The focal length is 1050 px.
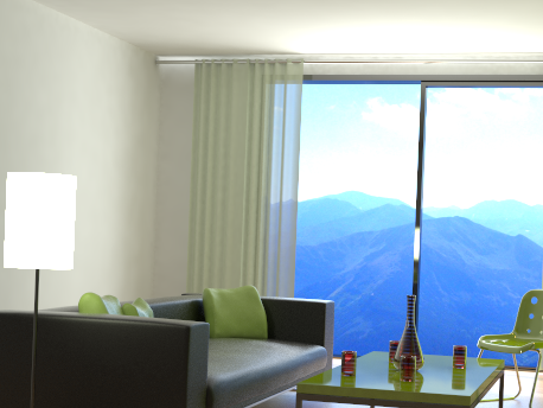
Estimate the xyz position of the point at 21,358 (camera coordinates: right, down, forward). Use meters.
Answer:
(-1.12, 0.70, 4.80)

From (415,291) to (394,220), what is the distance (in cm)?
623

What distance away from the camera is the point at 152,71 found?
9.57m

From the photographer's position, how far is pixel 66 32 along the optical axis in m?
8.10

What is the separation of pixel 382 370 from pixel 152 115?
476cm

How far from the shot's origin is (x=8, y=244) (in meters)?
4.44

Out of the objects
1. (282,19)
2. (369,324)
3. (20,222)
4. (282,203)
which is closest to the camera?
(20,222)

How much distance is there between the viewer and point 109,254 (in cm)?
885

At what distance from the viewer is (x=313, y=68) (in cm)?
931

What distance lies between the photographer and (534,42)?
8.14 metres

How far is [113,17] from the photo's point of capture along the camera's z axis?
807 cm

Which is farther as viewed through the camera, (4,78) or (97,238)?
(97,238)

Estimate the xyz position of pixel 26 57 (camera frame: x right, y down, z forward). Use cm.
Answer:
(-171, -102, 757)

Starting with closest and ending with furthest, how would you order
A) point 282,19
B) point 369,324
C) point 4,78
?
point 4,78 < point 282,19 < point 369,324

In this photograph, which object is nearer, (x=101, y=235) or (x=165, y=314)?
(x=165, y=314)

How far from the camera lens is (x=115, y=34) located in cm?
877

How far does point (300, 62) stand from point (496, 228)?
21.5 ft

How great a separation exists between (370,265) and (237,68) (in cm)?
638

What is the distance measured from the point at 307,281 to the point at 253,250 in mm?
5925

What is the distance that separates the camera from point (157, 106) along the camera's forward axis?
31.8 feet

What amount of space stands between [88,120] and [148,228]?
1.47m

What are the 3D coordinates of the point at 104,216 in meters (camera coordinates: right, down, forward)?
(-1.36, 0.11, 8.75)

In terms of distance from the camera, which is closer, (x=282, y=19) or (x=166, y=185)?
(x=282, y=19)
